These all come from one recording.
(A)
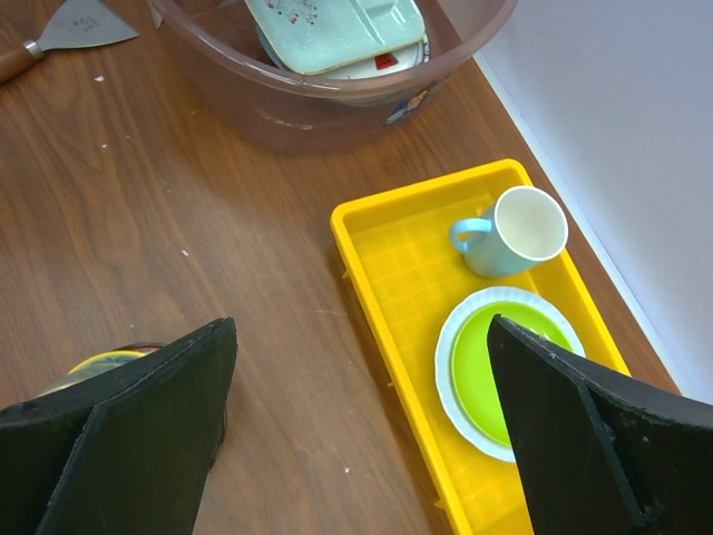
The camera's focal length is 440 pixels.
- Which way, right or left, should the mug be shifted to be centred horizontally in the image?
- left
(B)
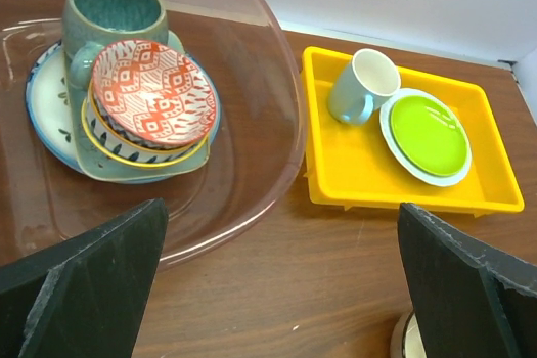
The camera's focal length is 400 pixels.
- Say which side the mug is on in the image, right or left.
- right
